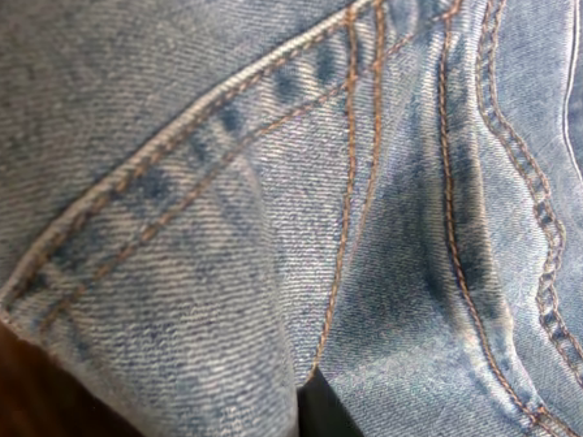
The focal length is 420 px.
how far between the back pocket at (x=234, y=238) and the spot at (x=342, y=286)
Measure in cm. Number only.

4.1

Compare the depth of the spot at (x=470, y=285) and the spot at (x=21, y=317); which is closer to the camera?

spot at (x=21, y=317)

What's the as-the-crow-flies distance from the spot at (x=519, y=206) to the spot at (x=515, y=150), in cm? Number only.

1.7

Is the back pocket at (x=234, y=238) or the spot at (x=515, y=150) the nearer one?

back pocket at (x=234, y=238)

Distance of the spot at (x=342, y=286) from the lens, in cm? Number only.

9.9

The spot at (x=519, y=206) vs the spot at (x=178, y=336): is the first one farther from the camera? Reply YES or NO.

YES.

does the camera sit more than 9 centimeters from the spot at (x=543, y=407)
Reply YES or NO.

YES.

